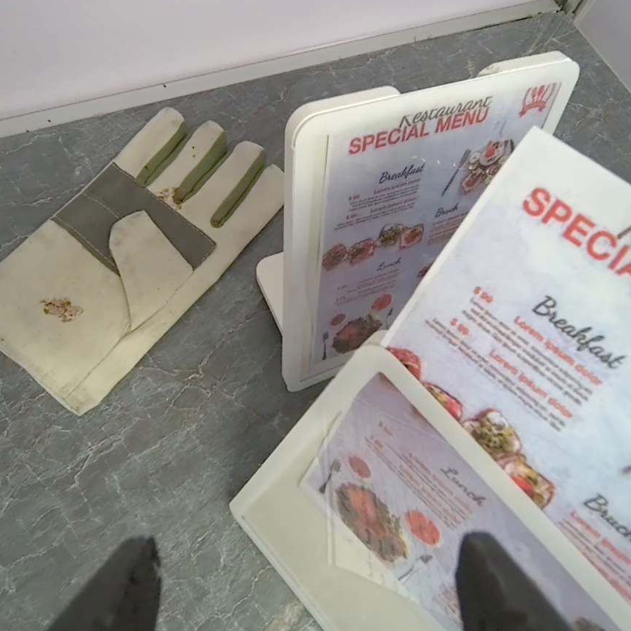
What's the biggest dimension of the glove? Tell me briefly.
around 24.2 cm
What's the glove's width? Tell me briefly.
Roughly 13.5 cm.
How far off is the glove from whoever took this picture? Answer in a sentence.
It's 38.7 cm away.
